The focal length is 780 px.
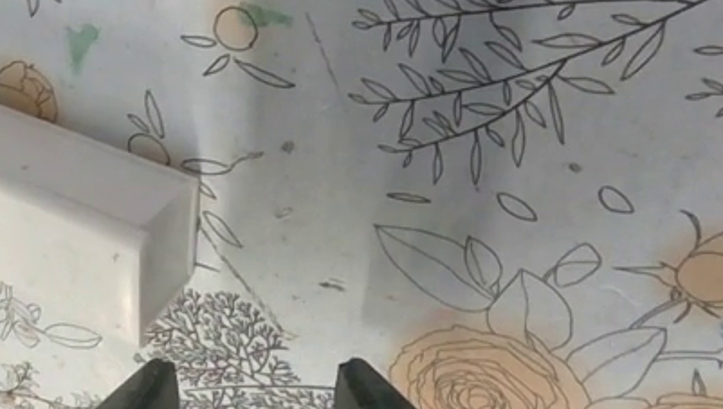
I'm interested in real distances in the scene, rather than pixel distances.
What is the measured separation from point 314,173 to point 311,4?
0.104 feet

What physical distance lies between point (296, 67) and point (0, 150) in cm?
6.4

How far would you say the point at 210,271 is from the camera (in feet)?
0.560

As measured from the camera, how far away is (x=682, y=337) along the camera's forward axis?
139mm

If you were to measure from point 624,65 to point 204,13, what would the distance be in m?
0.069

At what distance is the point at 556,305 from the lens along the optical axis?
0.144 metres

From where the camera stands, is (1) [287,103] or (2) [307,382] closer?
(1) [287,103]

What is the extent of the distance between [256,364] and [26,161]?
0.231 feet

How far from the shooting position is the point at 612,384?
14.9 cm

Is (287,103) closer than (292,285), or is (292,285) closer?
(287,103)

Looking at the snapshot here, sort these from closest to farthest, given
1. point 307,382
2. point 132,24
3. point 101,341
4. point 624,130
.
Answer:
point 624,130 < point 132,24 < point 307,382 < point 101,341

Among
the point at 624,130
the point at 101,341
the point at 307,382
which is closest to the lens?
the point at 624,130

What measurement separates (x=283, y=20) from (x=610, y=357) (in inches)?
3.28

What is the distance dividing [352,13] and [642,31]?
0.043 meters

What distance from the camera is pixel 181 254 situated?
0.160 metres

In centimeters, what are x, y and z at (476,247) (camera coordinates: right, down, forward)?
(2.0, 0.8, 14.4)

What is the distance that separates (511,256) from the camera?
0.467 ft

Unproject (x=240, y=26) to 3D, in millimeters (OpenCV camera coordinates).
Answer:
(-21, -31, 137)

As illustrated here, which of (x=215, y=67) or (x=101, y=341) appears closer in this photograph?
(x=215, y=67)

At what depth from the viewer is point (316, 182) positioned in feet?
0.487

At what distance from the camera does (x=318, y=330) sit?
168mm

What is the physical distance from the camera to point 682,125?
12.1 cm

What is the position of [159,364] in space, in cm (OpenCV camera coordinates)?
(-3.7, 2.9, 13.6)
